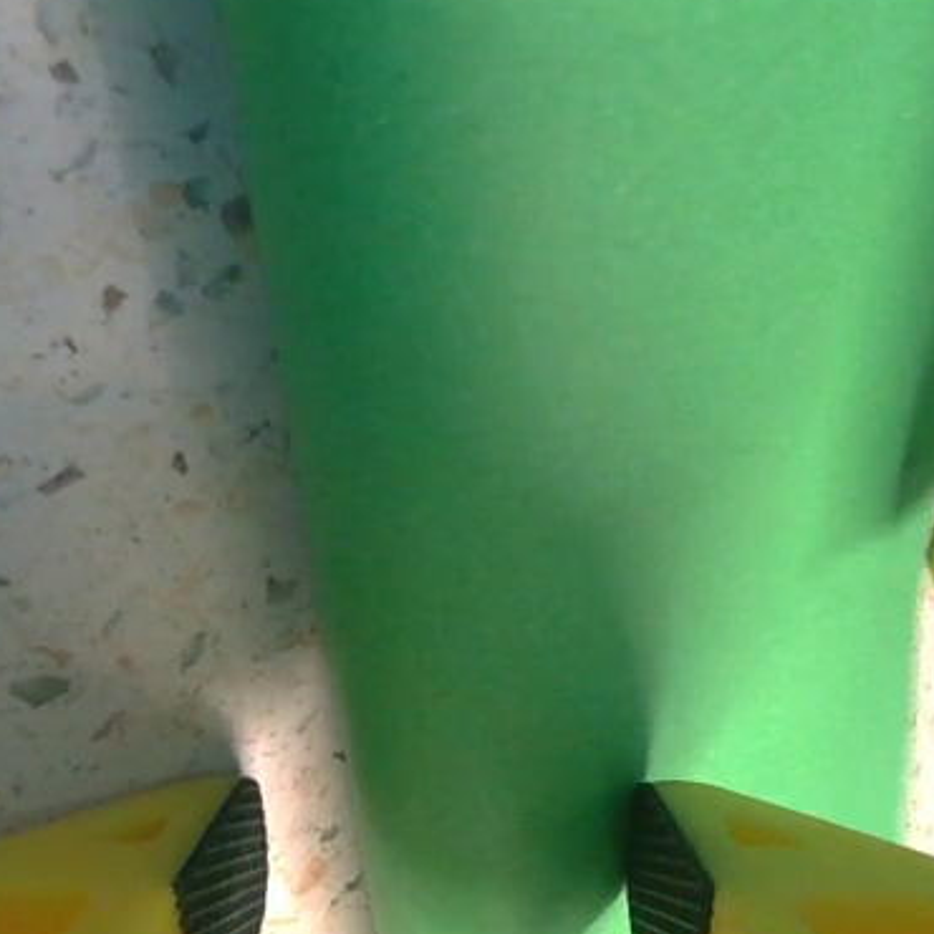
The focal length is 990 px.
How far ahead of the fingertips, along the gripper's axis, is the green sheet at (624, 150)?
0.009 metres.
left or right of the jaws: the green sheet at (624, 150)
I'm going with right.
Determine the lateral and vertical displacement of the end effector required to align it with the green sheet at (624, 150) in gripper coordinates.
Go 0.013 metres right and 0.060 metres up.
